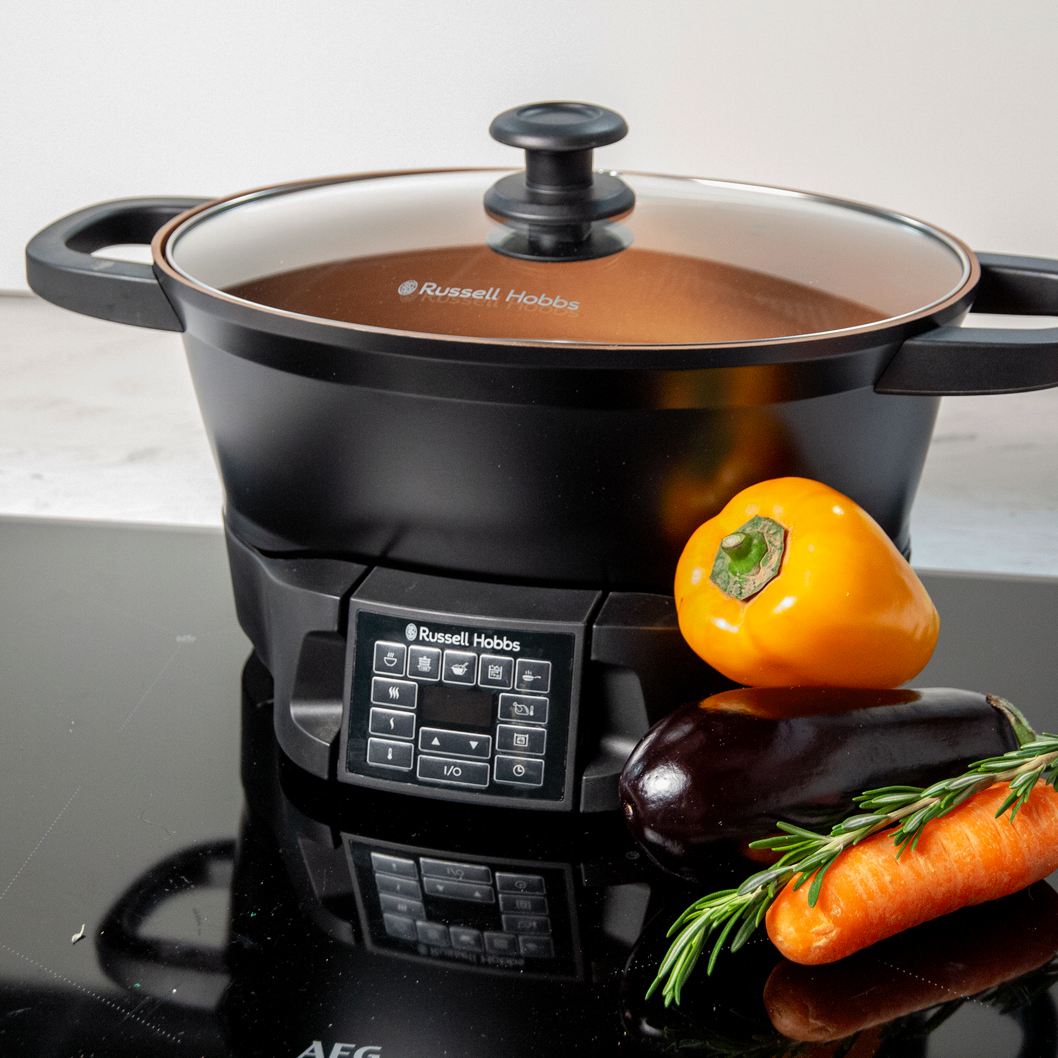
**Question:** The yellow bell pepper width? In cm, please. Answer in a sentence.
**Answer:** The physical width of the yellow bell pepper comes out to 7.2 centimetres.

**Question:** Quick question, how long is the glass lid? In cm, please. Answer in a sentence.
**Answer:** Along its longest axis, the glass lid measures 31.7 centimetres.

**Question:** Give the depth of the dark purple eggplant relative to the camera. In cm, please. Answer in a sentence.
**Answer:** The camera is separated from the dark purple eggplant by 61.6 centimetres.

